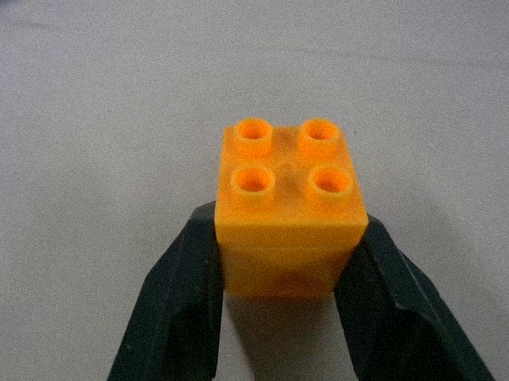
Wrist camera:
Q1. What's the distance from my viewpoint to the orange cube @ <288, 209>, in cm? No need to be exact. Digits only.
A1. 7

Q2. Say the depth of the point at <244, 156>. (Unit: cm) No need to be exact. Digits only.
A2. 8

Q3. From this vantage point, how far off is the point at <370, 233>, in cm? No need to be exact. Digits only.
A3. 7

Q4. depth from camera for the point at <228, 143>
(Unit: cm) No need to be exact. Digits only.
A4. 8

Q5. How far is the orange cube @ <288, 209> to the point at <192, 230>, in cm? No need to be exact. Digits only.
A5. 2

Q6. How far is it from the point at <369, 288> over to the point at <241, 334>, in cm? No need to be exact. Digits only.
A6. 3

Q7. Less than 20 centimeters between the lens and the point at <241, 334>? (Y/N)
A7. Y.

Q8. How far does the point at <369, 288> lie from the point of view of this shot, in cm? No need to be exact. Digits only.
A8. 6

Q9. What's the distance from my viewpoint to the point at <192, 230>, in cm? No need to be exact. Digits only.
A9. 7

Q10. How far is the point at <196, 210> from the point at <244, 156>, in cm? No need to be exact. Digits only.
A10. 2

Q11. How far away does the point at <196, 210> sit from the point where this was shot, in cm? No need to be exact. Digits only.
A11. 8

